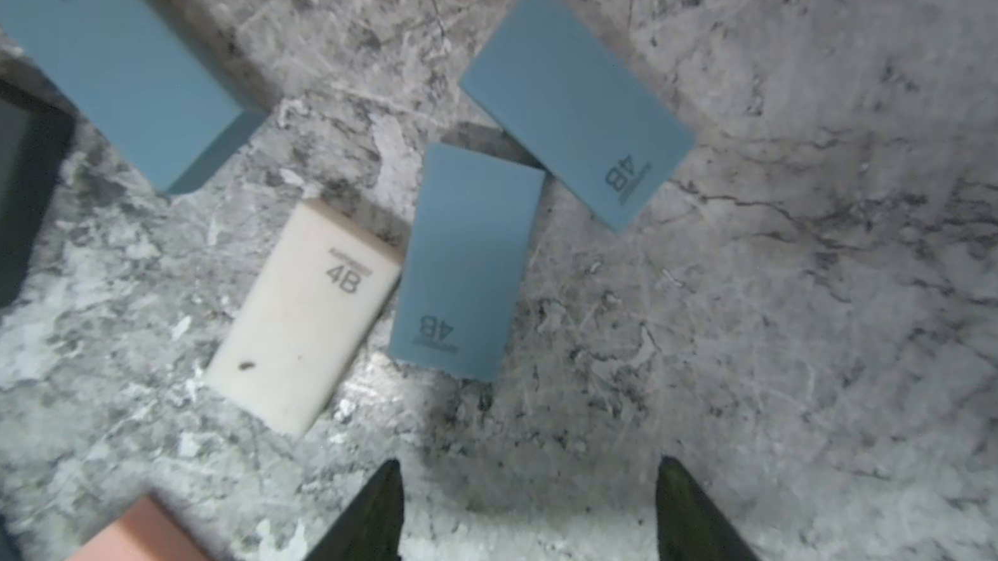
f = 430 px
If one sentence says the blue eraser at (x=79, y=6) is not left of centre and another says the blue eraser at (x=79, y=6) is not right of centre, which sentence is wrong, the second or the first? Answer: the first
Counting pixel rows from the top of the image, which of the blue eraser at (x=79, y=6) or the white eraser at (x=328, y=276) has the higher row index? Answer: the white eraser
Looking from the camera, where would a wedge on the blue eraser at (x=79, y=6) stop it from drifting sideways into the white eraser at (x=328, y=276), right or left? Answer: right
